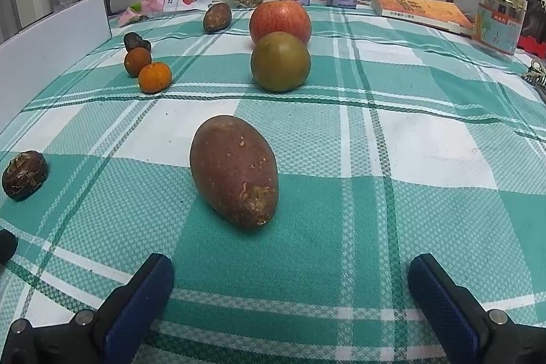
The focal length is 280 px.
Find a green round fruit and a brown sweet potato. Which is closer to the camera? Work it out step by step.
Green round fruit: pixel (280, 61), depth ~ 19.3 cm
Brown sweet potato: pixel (234, 171), depth ~ 10.9 cm
Comparison: 10.9 < 19.3
Closer to the camera: brown sweet potato
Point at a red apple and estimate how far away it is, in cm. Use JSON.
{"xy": [280, 20], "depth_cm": 25.0}
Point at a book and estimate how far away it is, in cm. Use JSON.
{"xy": [420, 10], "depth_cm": 44.0}
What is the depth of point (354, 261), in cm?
11.3
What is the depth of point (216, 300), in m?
0.100
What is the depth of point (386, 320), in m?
0.093
